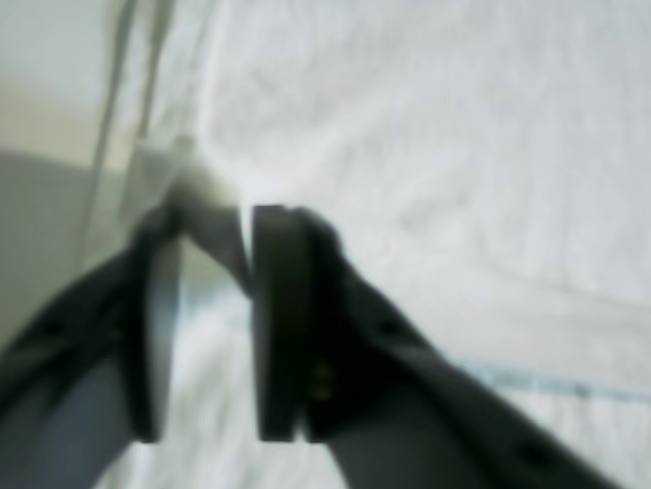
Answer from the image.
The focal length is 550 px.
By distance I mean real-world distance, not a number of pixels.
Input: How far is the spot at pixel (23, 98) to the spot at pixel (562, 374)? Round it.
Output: 21 centimeters
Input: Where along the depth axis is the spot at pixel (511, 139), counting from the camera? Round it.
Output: 23 centimeters
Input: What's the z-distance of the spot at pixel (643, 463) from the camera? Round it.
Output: 24 centimeters
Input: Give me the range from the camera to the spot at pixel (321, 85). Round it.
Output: 19 centimeters
